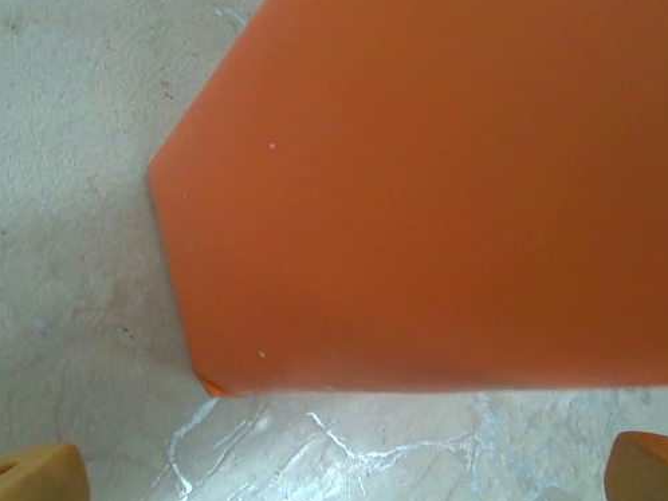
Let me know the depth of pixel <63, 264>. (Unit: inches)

around 5.4 inches

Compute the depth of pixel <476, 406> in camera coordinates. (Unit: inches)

around 8.3 inches

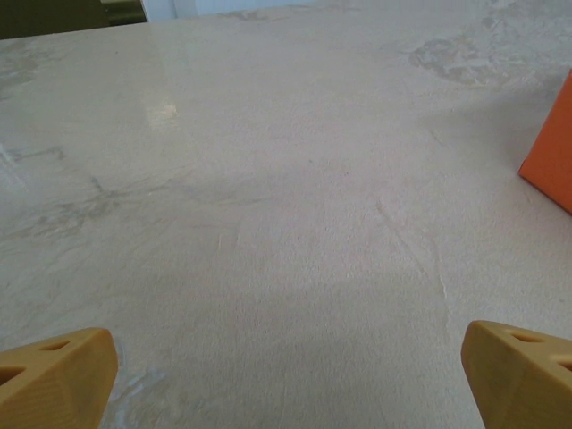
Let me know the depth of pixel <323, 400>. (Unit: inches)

around 5.5 inches

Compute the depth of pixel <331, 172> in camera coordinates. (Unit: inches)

around 8.6 inches

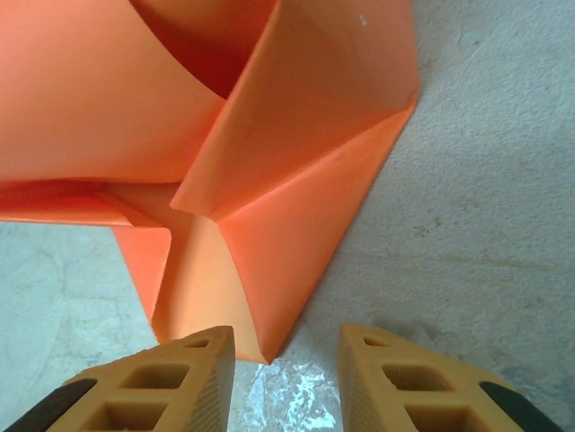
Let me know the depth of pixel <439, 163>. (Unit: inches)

around 3.5 inches

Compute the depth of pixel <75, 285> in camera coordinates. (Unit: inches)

around 6.9 inches

